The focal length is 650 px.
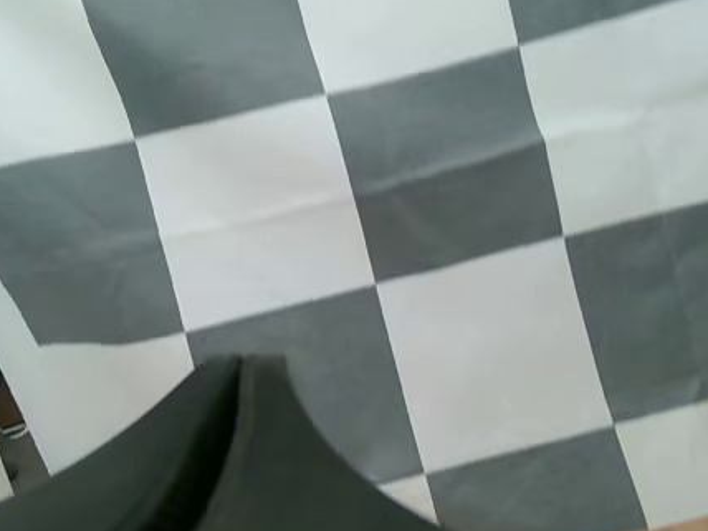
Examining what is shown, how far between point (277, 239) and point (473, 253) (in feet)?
0.515

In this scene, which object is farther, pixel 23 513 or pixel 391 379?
pixel 391 379

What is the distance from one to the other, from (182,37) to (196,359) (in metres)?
0.251

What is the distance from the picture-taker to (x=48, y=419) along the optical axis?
20.65 inches

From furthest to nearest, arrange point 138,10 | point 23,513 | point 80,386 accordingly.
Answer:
point 80,386, point 138,10, point 23,513

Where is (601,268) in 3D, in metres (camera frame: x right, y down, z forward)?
(0.197, 0.002, 0.523)

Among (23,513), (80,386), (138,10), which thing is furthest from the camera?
(80,386)

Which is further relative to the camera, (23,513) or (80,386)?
(80,386)

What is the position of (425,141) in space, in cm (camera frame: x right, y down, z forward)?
(5.6, -9.7, 50.4)

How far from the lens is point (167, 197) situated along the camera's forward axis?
49.8 cm

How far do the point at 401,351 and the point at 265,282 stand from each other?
0.401ft

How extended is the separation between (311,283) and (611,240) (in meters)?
0.241

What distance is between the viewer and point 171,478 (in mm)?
78

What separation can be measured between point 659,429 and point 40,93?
0.550 metres

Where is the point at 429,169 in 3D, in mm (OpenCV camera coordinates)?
(58, -75, 507)

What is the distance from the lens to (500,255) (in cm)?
52.0

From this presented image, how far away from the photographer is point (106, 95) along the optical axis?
19.02 inches

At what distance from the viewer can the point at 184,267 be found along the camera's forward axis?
0.502 metres

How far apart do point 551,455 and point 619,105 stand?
28.1 centimetres

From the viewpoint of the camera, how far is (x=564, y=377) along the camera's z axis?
524 millimetres

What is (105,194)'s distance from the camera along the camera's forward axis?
493 millimetres

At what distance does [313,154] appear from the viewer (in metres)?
0.499
